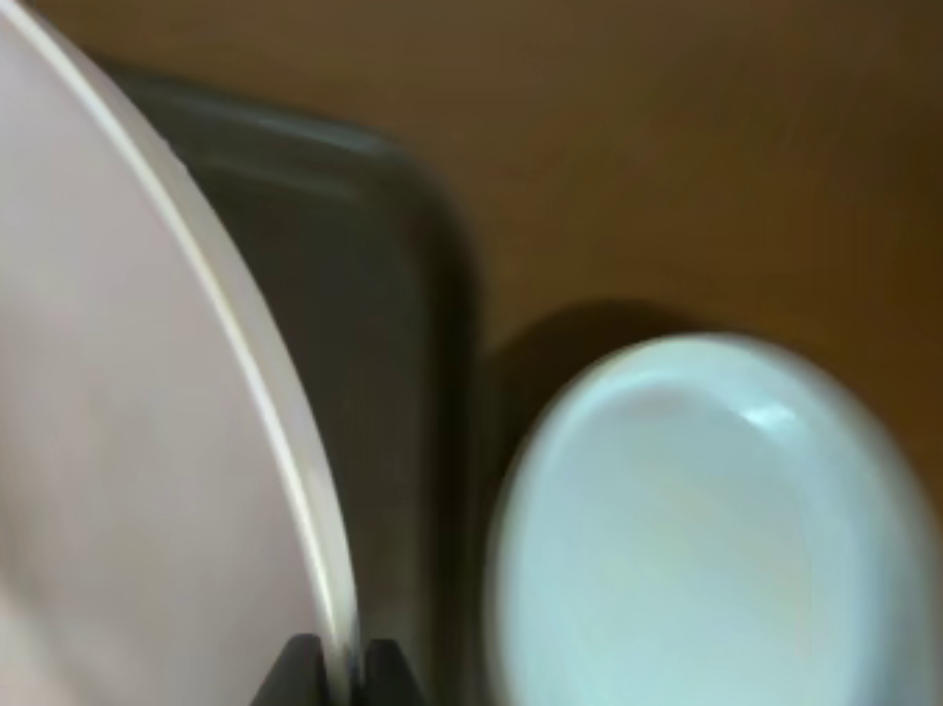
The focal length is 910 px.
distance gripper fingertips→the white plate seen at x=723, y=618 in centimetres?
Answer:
26.7 centimetres
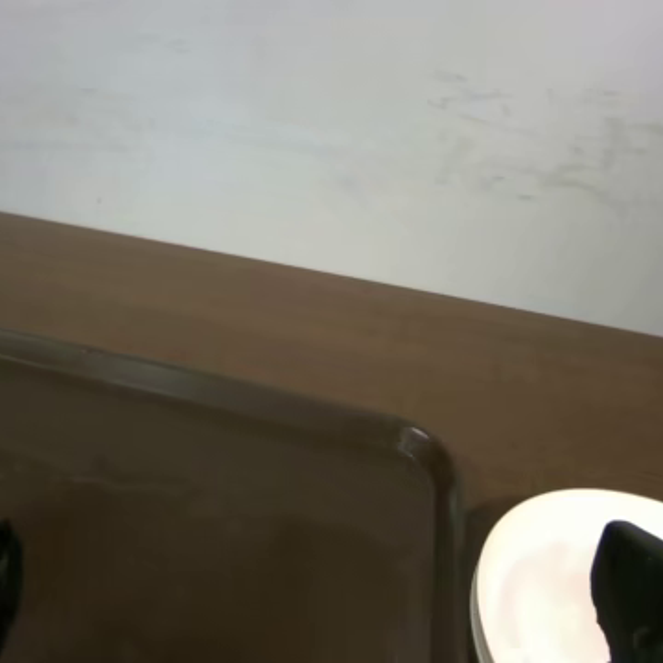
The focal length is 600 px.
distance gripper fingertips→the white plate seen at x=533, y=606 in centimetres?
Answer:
23.8 centimetres
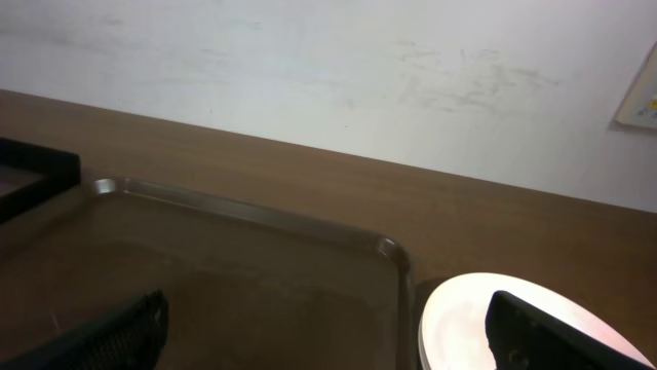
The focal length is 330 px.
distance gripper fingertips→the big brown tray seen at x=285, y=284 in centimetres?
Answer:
24.3 centimetres
